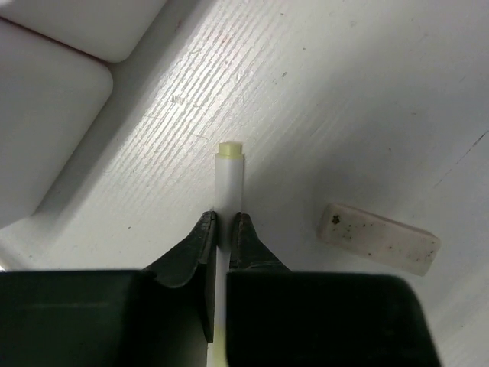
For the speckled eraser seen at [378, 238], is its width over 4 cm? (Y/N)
N.
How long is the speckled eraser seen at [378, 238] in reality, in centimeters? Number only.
5.7
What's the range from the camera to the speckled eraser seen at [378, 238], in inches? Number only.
5.5
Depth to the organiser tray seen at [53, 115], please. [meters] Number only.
0.110
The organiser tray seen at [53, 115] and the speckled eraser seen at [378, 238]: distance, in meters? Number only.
0.147
